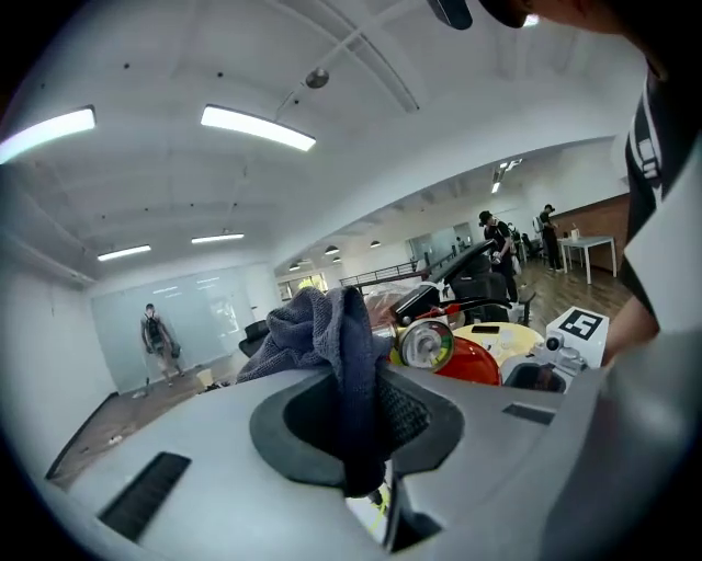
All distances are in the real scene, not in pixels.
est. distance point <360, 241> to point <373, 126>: 361.8 cm
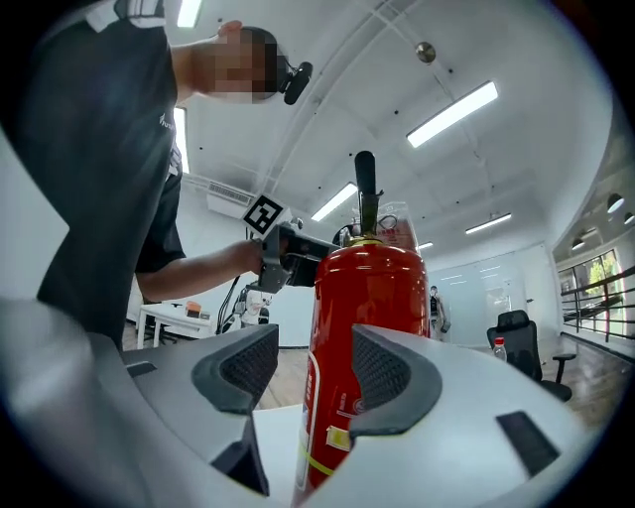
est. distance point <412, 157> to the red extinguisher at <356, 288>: 347.8 cm
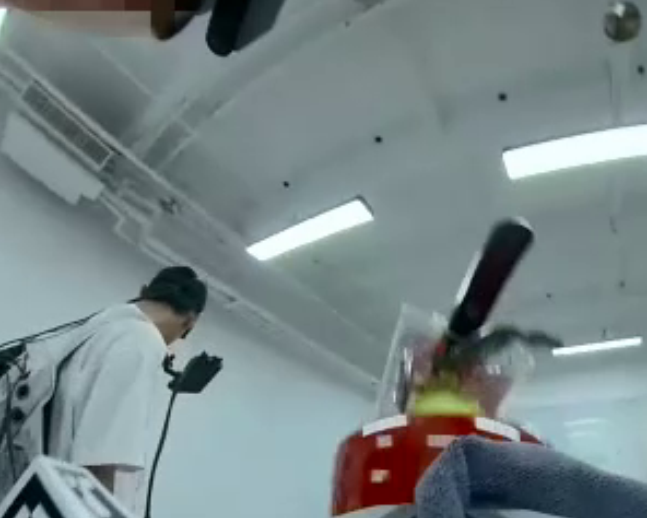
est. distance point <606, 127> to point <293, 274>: 417.7 cm
